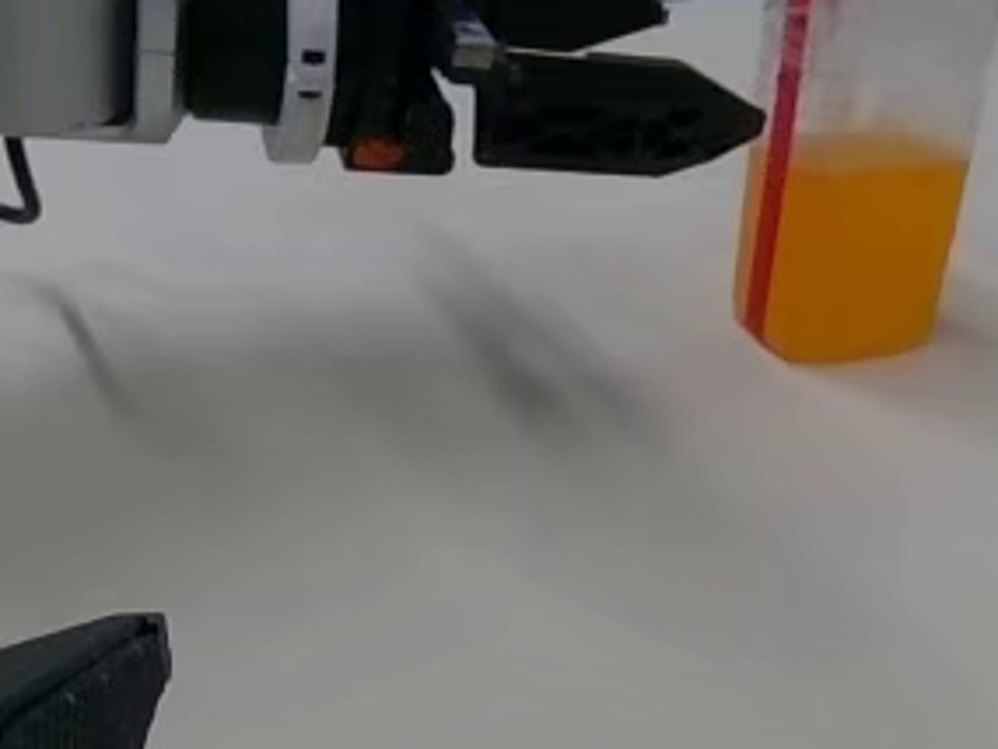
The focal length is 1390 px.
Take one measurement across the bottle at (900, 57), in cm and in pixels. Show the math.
Actual size ≈ 5.8 cm
Edges: (769, 29), (981, 75)
Apparent size = √((981 − 769)² + (75 − 29)²) = 217 px
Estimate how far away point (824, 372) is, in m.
0.403
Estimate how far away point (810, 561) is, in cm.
32.7
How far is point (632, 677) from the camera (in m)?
0.292
